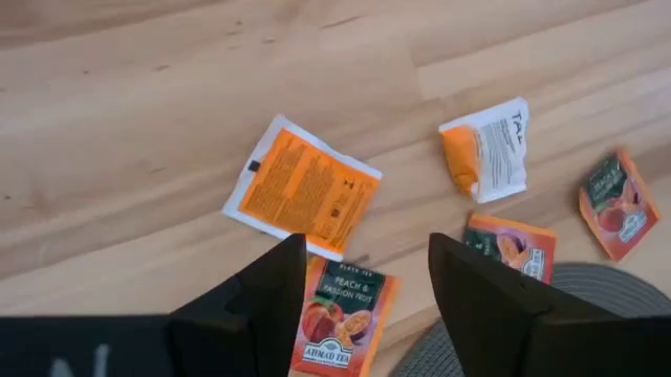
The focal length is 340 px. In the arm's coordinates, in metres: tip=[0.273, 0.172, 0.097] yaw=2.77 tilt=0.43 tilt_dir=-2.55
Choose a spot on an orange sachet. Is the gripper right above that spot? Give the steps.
Orange sachet: pixel (305, 186)
Where the gripper would land: (312, 223)
Gap right in the picture ≈ -0.004 m
Gap up in the picture ≈ 0.022 m
Picture right, in the arm's axes = (cos(yaw), sin(yaw)) = (cos(2.77), sin(2.77)) = (-0.932, 0.363)
Picture up, in the arm's axes = (-sin(yaw), cos(yaw)) = (-0.363, -0.932)
Move = gap right · picture right + gap up · picture up = -0.004 · (-0.932, 0.363) + 0.022 · (-0.363, -0.932) = (-0.004, -0.022) m
Goal = tip + move = (0.273, 0.172) + (-0.004, -0.022) = (0.269, 0.150) m
Distance to move = √((-0.004)² + (-0.022)²) = 0.022 m
Lined up (within 0.02 m)? 0.022 ≥ 0.02, so no
